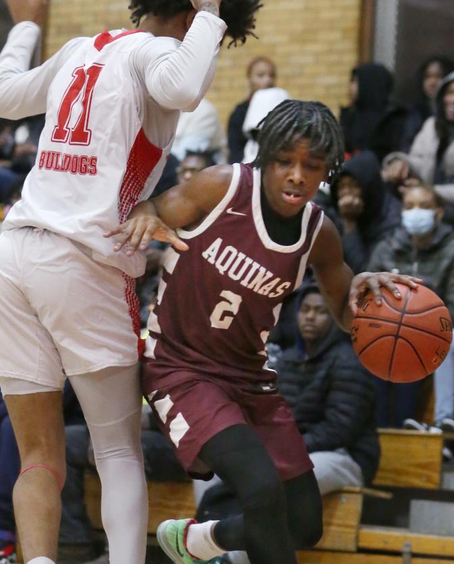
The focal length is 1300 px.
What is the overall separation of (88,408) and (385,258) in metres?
4.68

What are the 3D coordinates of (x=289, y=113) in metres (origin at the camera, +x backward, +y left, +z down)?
(-3.65, -0.17, -0.47)

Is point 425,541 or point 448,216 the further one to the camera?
point 448,216

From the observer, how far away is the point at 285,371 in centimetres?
712

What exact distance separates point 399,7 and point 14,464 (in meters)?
6.34

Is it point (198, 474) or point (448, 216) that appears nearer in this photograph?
point (198, 474)

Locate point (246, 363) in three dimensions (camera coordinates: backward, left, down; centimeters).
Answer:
(-372, -6, 23)

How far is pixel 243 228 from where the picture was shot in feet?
11.9

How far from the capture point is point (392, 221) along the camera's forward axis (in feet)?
28.0

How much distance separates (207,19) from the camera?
11.4ft

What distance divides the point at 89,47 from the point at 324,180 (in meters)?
0.76

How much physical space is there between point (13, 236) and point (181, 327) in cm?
54

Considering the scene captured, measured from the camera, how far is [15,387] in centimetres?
350

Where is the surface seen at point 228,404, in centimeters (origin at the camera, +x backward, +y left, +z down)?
(-356, 0, 34)

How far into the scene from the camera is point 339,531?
6642mm

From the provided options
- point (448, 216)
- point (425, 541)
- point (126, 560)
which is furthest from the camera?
point (448, 216)

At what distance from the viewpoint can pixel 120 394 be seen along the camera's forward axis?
3.57 m

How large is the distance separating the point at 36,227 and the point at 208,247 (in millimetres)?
487

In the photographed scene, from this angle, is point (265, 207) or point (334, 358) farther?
point (334, 358)

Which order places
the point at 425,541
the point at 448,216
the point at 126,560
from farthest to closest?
the point at 448,216, the point at 425,541, the point at 126,560

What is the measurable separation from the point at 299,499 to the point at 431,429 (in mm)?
3661

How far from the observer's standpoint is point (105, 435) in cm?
355

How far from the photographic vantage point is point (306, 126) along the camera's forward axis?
3.59 meters
